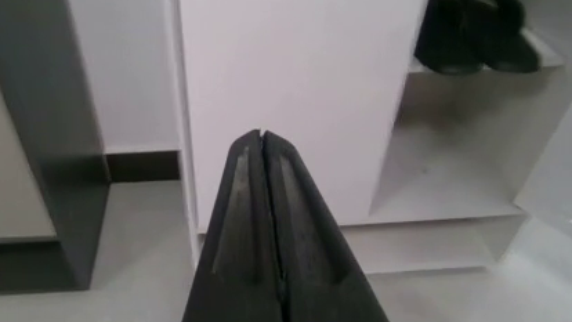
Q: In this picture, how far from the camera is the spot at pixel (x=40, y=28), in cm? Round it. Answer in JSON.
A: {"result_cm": 52}
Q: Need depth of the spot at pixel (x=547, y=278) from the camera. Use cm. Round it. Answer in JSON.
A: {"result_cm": 78}
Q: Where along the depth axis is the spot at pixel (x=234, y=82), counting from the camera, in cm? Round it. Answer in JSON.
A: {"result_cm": 48}
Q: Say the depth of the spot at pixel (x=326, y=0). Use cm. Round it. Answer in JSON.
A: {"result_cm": 44}
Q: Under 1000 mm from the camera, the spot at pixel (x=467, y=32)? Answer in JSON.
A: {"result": true}
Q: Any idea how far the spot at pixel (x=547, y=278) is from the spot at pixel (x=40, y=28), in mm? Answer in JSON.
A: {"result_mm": 847}
